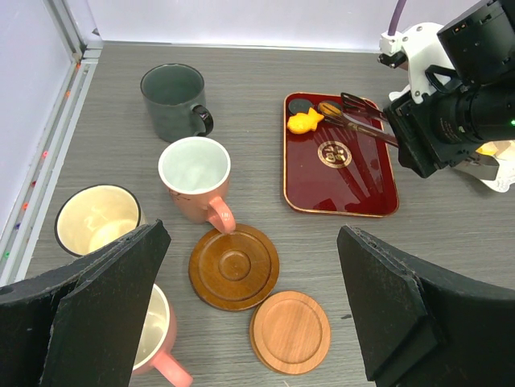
Prompt: With a gradient filter shading the upper part of the frame, which of the dark mug at (x=172, y=88) or the pink mug at (x=194, y=167) receives heavier shading?
1: the pink mug
2: the dark mug
Response: 2

Prompt: Which direction of camera yaw, left or right, would take the dark mug at (x=172, y=88) farther from the middle of the image?
1: left
2: right
Response: 2

Prompt: If you swept your gaze across the photo from one side edge to the other, which edge, right or left, should you start from to reach the dark mug at (x=172, y=88) as early as possible?
1: left
2: right
Response: 1

